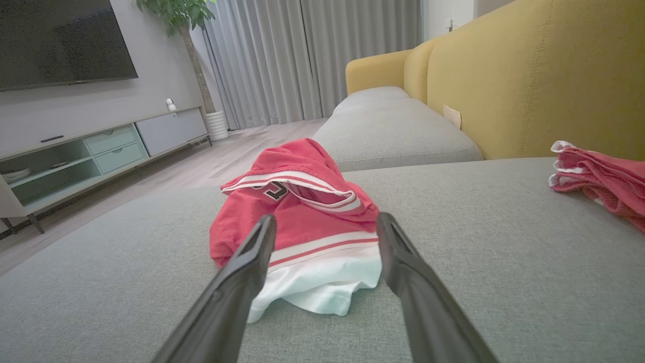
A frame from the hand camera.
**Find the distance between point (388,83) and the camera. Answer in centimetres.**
Close to 266.8 centimetres.

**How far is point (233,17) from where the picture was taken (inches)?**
The depth is 136.5 inches.

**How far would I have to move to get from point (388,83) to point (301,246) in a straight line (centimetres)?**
~284.9 centimetres

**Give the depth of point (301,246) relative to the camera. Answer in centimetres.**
Roughly 25.4 centimetres from the viewpoint.

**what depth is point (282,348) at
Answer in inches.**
About 7.7 inches from the camera.

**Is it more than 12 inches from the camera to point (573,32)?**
yes

